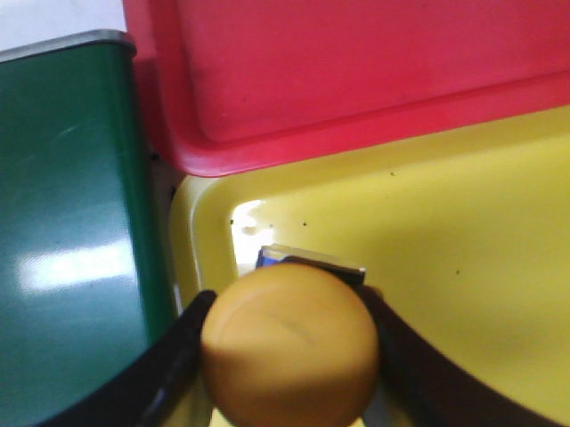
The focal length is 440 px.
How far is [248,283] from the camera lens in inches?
3.62

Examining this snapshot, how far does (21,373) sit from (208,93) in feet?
0.538

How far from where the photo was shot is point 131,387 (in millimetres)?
72

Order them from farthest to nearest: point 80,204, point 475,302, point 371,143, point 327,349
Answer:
1. point 475,302
2. point 371,143
3. point 80,204
4. point 327,349

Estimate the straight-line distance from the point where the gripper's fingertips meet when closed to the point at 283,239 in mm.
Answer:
131

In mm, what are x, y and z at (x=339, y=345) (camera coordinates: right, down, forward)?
(11, 27, 84)

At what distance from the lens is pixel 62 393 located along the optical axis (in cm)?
17.8

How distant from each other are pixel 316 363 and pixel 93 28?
254 mm

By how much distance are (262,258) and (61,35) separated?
0.218 meters

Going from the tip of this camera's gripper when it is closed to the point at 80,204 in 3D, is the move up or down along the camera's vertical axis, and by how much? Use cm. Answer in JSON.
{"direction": "up", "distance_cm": 3.2}

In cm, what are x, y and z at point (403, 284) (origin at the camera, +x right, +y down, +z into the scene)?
(6.7, 4.5, 24.2)

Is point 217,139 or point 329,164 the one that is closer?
point 329,164

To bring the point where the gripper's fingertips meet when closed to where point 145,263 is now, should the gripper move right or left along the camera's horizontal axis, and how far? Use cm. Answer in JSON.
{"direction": "left", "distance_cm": 6.0}

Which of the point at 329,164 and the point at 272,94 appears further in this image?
the point at 272,94

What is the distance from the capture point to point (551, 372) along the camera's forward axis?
0.774ft

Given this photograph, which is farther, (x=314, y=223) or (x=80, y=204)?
(x=314, y=223)

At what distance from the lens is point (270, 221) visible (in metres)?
0.248

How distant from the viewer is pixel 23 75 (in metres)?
0.189

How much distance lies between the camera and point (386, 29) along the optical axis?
254 millimetres

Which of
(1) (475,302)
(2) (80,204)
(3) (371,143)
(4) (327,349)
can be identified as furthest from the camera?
(1) (475,302)

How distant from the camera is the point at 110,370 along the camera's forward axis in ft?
0.585

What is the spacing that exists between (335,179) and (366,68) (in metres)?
0.066

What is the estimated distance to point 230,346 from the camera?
0.277 ft

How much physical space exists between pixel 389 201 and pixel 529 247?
0.259 feet

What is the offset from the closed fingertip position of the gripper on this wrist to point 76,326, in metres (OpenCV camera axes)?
(-0.087, 0.019, 0.064)

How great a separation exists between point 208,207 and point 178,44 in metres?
0.097

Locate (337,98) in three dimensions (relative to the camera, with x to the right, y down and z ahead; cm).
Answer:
(3.2, -6.0, 24.9)
